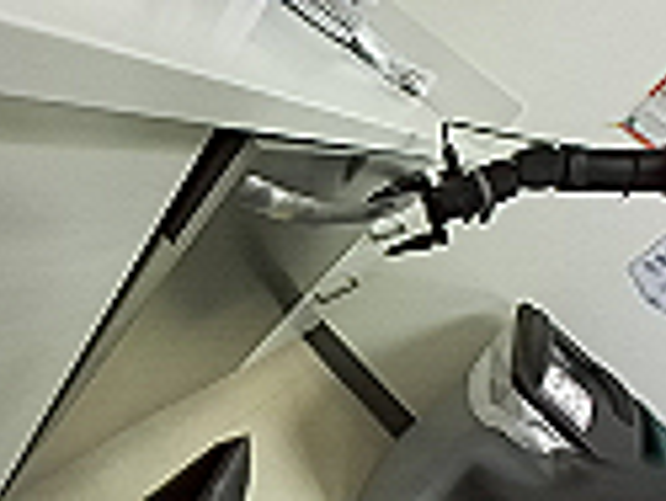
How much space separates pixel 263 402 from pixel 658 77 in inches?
53.35

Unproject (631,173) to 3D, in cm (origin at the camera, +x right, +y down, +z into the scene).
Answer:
(42.8, -11.1, 70.8)

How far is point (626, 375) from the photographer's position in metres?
1.367

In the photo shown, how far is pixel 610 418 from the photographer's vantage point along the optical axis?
950 millimetres

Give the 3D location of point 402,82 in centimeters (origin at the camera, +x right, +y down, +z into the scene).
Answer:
(18.3, -44.7, 129.2)

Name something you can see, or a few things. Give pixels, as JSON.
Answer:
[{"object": "handle", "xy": [306, 210]}]

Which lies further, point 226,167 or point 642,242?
point 642,242

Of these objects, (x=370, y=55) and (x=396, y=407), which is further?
(x=396, y=407)

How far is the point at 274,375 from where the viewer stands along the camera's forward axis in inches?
60.43

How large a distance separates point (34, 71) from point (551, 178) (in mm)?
691

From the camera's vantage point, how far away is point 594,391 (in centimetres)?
110.2

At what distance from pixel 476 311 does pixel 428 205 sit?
2.802 feet

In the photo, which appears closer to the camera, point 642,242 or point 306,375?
point 642,242

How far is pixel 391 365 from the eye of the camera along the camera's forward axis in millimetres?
1673

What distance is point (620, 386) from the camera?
1.180 metres

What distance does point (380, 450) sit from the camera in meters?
1.579

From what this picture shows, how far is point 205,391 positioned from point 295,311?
0.340m

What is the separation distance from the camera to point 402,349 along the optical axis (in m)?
1.645
